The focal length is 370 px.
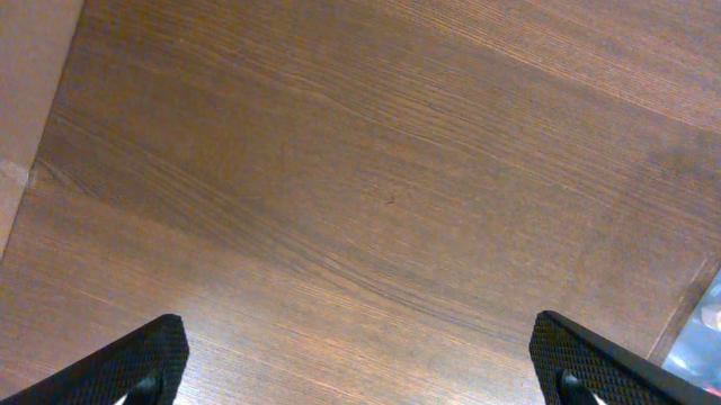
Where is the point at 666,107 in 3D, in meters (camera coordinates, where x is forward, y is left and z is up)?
(0.359, -0.302, 0.096)

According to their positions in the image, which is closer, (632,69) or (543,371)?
(543,371)

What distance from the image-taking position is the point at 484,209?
1.200 feet

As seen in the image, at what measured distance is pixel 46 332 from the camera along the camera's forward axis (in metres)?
0.379

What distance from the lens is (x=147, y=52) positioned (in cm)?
36.8

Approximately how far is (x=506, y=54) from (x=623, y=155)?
15.5 centimetres

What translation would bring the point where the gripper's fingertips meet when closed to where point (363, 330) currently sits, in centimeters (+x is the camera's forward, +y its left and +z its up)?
(27.7, -0.2, -9.5)

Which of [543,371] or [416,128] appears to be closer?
[543,371]

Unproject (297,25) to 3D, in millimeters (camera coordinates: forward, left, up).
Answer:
(364, 64, 179)

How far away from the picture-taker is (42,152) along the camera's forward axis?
1.225 feet

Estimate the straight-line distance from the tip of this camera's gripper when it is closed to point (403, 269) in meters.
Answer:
0.279

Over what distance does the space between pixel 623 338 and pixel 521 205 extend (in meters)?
0.172

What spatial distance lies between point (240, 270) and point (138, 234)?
11.3 centimetres

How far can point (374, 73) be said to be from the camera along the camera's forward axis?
0.364 metres

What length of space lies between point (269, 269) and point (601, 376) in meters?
0.335

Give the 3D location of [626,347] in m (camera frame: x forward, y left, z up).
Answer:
(0.367, -0.268, -0.146)

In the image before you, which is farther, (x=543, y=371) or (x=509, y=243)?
(x=509, y=243)

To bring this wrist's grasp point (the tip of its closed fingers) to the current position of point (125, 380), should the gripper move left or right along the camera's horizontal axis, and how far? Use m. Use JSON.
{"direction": "left", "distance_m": 0.046}

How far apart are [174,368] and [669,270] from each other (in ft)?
1.476

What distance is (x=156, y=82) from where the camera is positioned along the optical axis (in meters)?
0.369

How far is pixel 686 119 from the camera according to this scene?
0.359 m

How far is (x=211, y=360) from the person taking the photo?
37.6 cm

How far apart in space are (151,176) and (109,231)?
0.073 m

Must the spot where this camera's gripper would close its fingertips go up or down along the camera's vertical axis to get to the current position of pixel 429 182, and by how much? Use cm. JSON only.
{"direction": "up", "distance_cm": 5.4}

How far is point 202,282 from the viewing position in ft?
1.226
